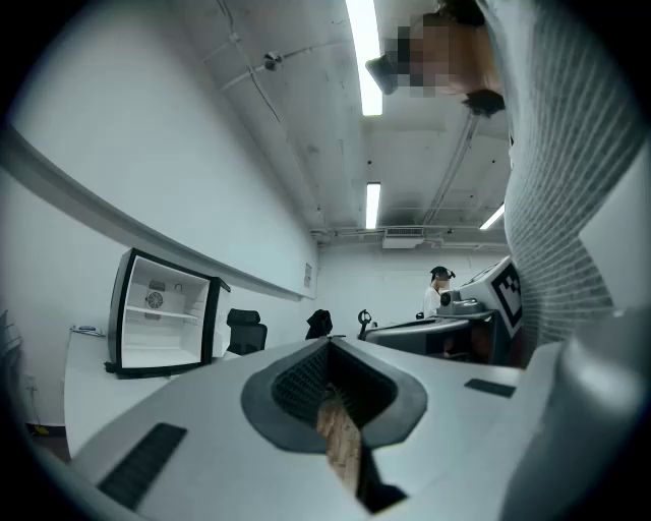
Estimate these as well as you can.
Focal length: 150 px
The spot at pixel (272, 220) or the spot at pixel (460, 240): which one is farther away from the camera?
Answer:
spot at pixel (460, 240)
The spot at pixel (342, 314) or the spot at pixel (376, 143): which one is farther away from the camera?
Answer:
spot at pixel (342, 314)
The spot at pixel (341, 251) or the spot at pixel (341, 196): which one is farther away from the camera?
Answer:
spot at pixel (341, 251)
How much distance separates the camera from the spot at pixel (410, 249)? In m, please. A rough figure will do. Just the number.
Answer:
4.2
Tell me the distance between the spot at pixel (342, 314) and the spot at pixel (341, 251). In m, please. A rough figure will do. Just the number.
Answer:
1.9
